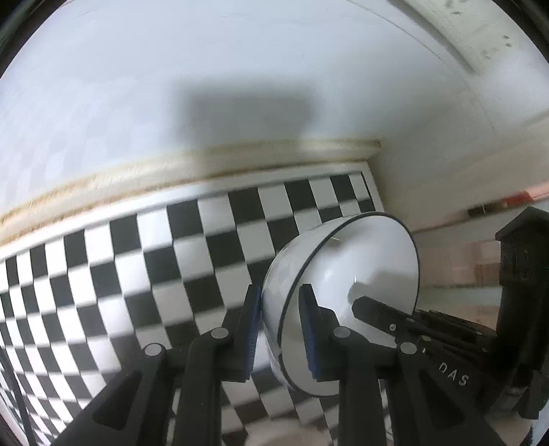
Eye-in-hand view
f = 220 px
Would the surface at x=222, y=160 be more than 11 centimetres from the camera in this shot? Yes
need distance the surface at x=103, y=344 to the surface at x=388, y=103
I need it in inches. Roughly 17.5 inches in a straight line.
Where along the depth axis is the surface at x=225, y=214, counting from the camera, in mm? Its depth is about 260 millimetres.
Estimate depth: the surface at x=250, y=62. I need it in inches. Roughly 4.8 inches.
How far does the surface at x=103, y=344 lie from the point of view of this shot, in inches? 6.8 inches.
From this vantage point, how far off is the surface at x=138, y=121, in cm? Estimated at 14.1 centimetres.
